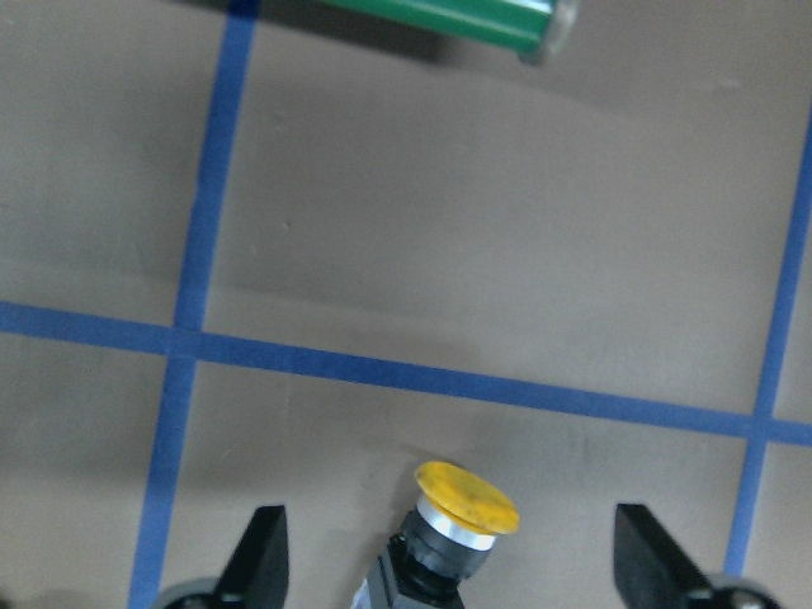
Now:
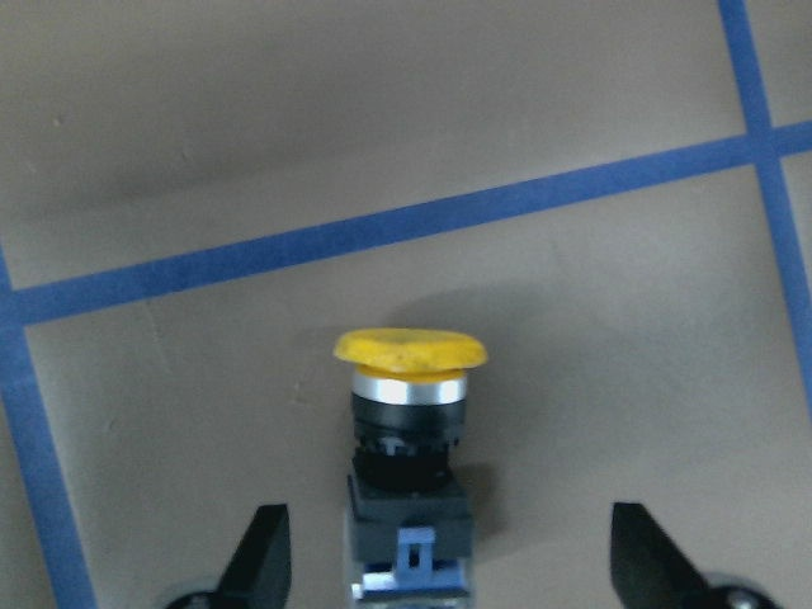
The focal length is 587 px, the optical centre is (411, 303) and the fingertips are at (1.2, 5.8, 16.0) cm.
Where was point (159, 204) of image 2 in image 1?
[328, 310]
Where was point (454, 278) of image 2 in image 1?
[508, 442]
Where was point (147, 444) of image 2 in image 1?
[247, 477]
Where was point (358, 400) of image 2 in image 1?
[419, 519]
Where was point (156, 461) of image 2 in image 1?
[248, 491]
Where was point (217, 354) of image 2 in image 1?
[323, 431]
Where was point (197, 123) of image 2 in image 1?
[379, 262]
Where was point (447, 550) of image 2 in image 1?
out of view
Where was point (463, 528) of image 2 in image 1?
out of view
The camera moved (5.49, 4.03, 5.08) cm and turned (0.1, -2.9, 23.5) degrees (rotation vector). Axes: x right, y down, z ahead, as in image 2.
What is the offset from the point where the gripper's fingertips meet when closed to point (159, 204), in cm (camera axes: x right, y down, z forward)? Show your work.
Same point in image 1: (328, 310)
Lens distortion: small
Corrected for the turn = (328, 310) rotated by (-0.1, 2.9, -23.5) degrees = (367, 337)
Disparity in x = 367 - 159 = 208 px
Pixels from centre = 367 - 411 = -44 px
Depth = (focal length * move right - pixels from centre * move ahead) / disparity = (587 * 5.49 - (-44) * 5.08) / 208 = (3222.63 - (-223.52)) / 208 = 3446.15 / 208 = 16.6 cm
Right of the camera = (x - centre x) * depth / focal length = (159 - 411) * 16.6 / 587 = -7.1 cm
Down from the camera = (y - centre y) * depth / focal length = (204 - 303) * 16.6 / 587 = -2.8 cm
From the fingertips = (right, down, depth) - fingertips = (-7.1, -2.8, 16.6) - (1.2, 5.8, 16.0) = (-8.3, -8.6, 0.6) cm
Between the fingers? no
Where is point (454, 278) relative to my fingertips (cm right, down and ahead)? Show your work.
Same point in image 1: (508, 442)
Lens distortion: small
Corrected for the turn = (508, 442) rotated by (-0.1, 2.9, -23.5) degrees = (586, 388)
Disparity in x = 586 - 454 = 132 px
Pixels from centre = 586 - 411 = 175 px
Depth = (focal length * move right - pixels from centre * move ahead) / disparity = (587 * 5.49 - 175 * 5.08) / 132 = (3222.63 - 889) / 132 = 2333.63 / 132 = 17.7 cm
Right of the camera = (x - centre x) * depth / focal length = (454 - 411) * 17.7 / 587 = 1.3 cm
Down from the camera = (y - centre y) * depth / focal length = (278 - 303) * 17.7 / 587 = -0.8 cm
From the fingertips = (right, down, depth) - fingertips = (1.3, -0.8, 17.7) - (1.2, 5.8, 16.0) = (0.1, -6.6, 1.7) cm
Between the fingers? no
